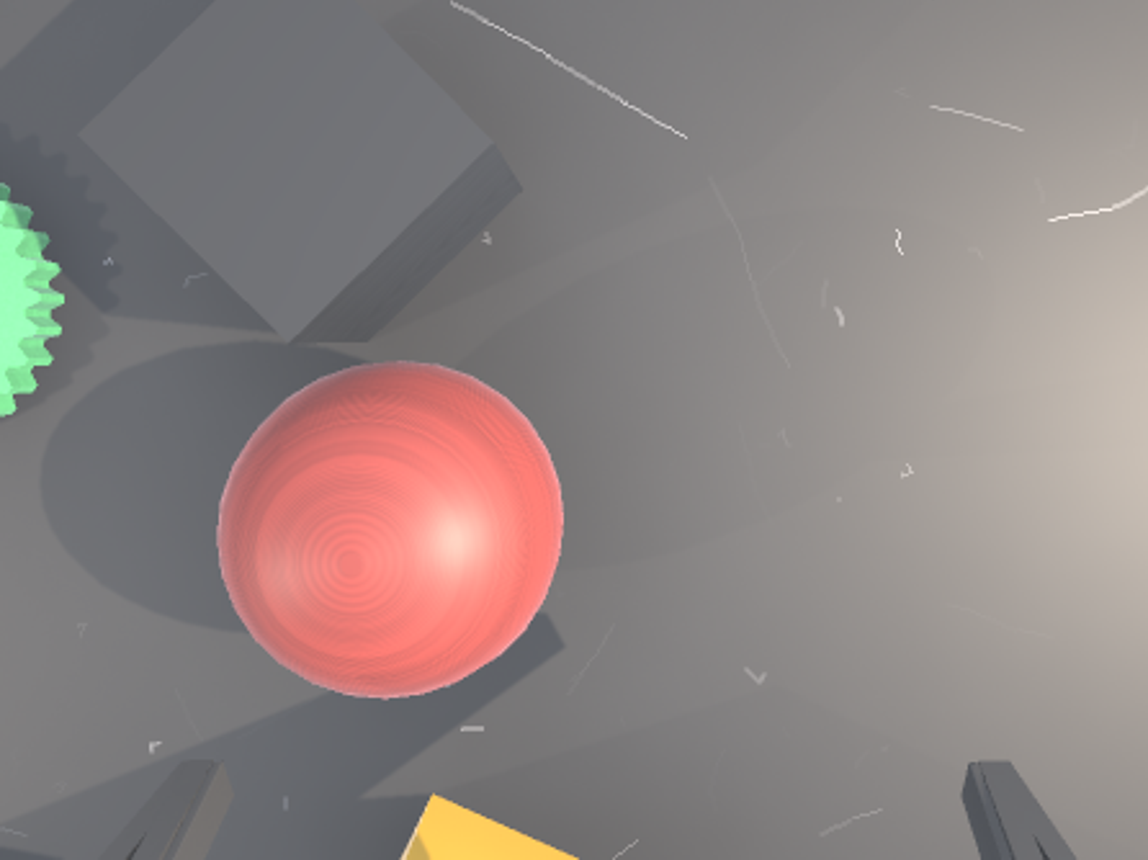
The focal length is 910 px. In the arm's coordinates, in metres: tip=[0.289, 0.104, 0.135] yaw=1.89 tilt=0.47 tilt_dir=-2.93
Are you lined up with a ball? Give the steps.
Ball: at (389, 529)
Spot straight below the gripper: (602, 632)
Gap right in the image ≈ -0.030 m
Gap up in the image ≈ 0.034 m
Image right, in the arm's axes = (cos(yaw), sin(yaw)) = (cos(1.89), sin(1.89)) = (-0.314, 0.949)
Image up, in the arm's axes = (-sin(yaw), cos(yaw)) = (-0.949, -0.314)
Move = gap right * image right + gap up * image up = -0.030 * (-0.314, 0.949) + 0.034 * (-0.949, -0.314) = (-0.023, -0.039) m
Target = tip + move = (0.289, 0.104) + (-0.023, -0.039) = (0.266, 0.065) m
Distance to move = sqrt((-0.023)^2 + (-0.039)^2) = 0.045 m
Lined up (within 0.02 m)? 0.045 >= 0.02, so no
